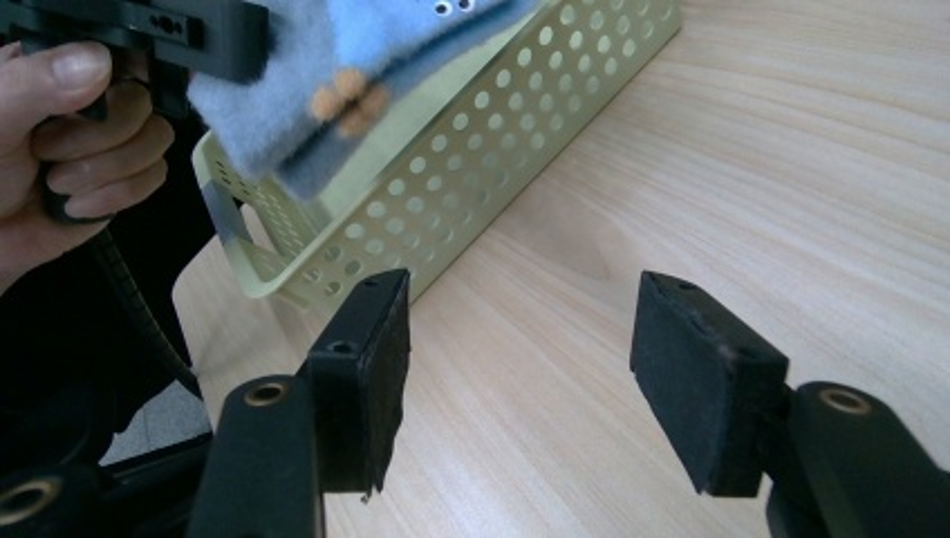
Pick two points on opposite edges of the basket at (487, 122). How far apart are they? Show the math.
True size ≈ 23.2 cm
Opposite edges: (224, 249), (608, 100)
Apparent size = √((608 − 224)² + (249 − 100)²) = 412 px
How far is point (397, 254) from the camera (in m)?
0.26
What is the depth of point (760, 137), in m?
0.23
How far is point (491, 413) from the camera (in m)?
0.23
